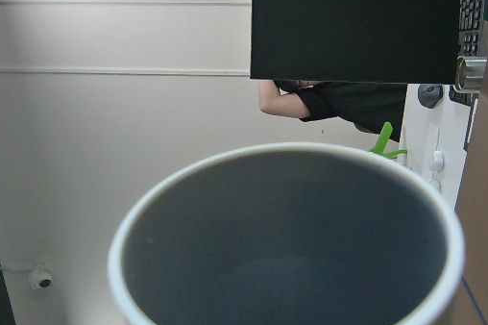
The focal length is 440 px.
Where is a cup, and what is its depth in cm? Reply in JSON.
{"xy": [292, 248], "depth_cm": 15.7}
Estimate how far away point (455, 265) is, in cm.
10.8
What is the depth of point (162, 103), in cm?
279.5
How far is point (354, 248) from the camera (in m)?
0.151
